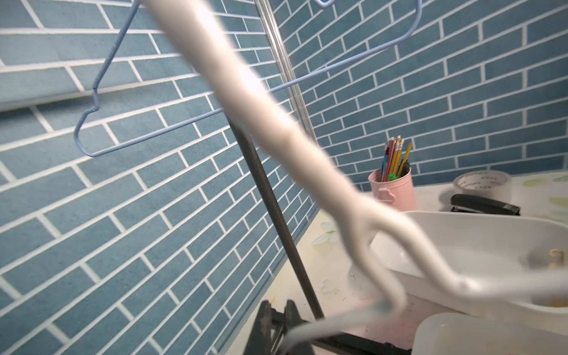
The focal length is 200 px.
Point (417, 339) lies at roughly 201 millimeters from the camera.
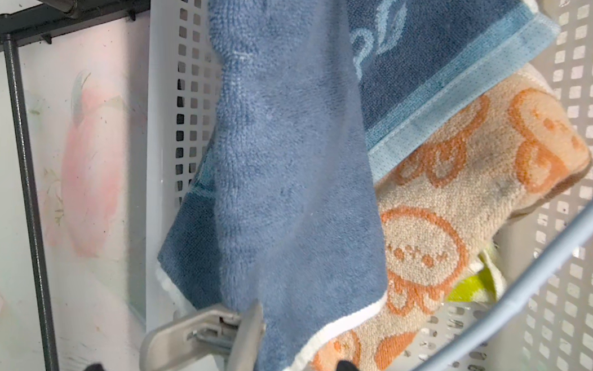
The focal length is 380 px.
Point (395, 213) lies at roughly 235 millimeters from the camera.
